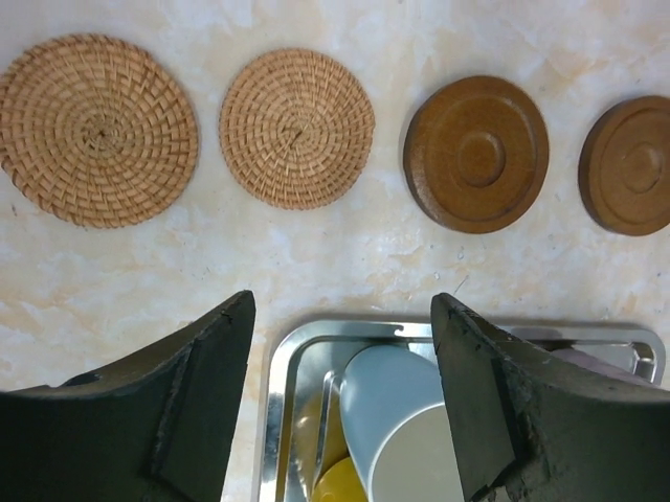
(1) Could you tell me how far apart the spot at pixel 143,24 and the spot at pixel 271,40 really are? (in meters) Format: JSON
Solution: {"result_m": 0.073}
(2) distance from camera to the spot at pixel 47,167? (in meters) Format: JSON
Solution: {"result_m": 0.230}
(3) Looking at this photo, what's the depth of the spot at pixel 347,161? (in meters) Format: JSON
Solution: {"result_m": 0.270}
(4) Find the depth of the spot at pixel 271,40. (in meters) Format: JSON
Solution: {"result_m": 0.251}
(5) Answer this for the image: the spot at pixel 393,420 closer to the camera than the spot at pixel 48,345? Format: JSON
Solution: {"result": true}
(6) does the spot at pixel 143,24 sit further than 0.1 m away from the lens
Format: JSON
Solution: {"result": true}
